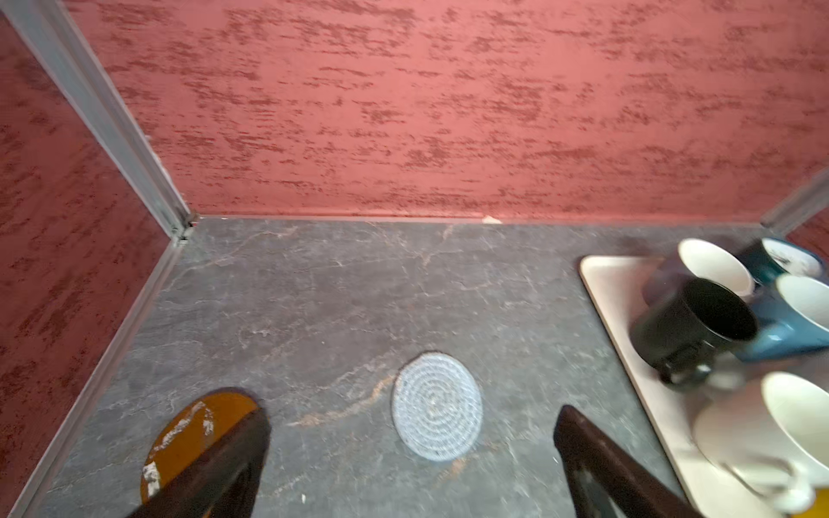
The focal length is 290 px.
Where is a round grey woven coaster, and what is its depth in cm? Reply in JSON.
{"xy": [435, 398], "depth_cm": 34.4}
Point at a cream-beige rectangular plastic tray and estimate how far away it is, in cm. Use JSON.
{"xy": [614, 277], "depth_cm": 47.8}
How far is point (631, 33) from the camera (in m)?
0.36
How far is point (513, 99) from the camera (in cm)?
41.1
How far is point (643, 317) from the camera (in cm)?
39.5
